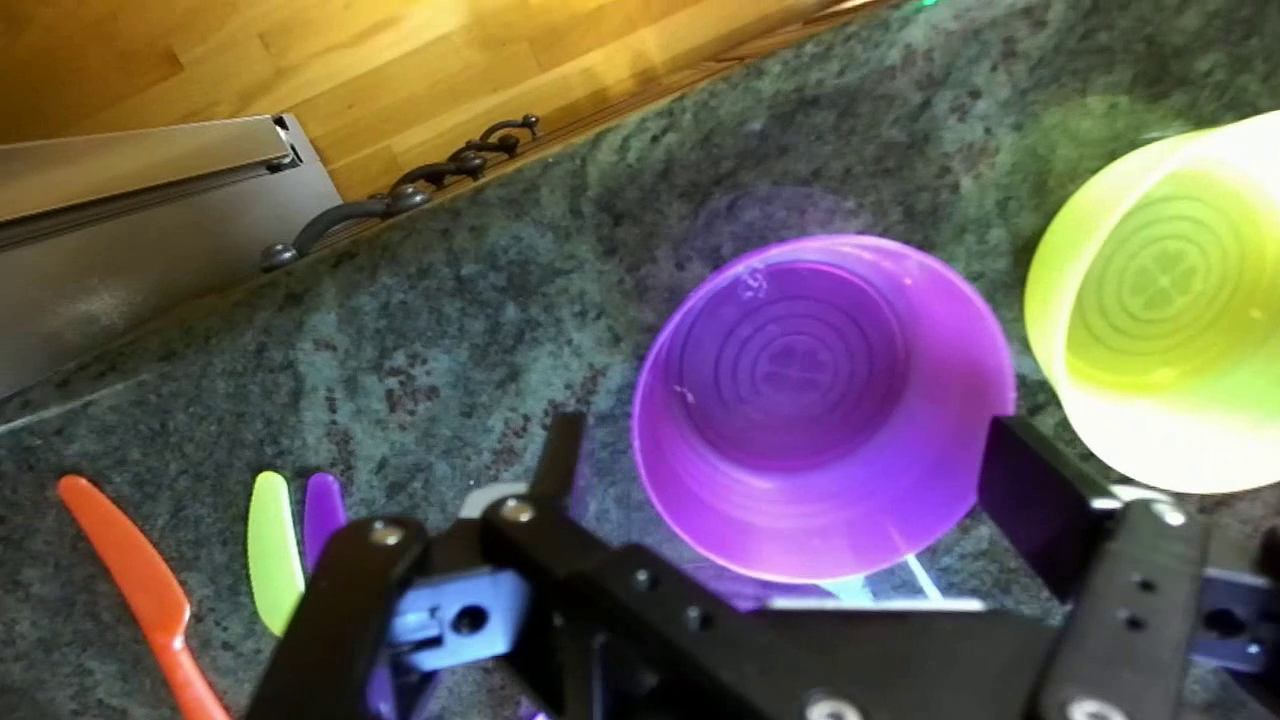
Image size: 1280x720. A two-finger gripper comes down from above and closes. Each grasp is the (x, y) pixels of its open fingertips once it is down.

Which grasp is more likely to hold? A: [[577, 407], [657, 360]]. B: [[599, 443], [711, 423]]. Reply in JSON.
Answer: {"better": "B", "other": "off_balance"}

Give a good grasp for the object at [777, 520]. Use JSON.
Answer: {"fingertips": [[634, 492], [713, 451]]}

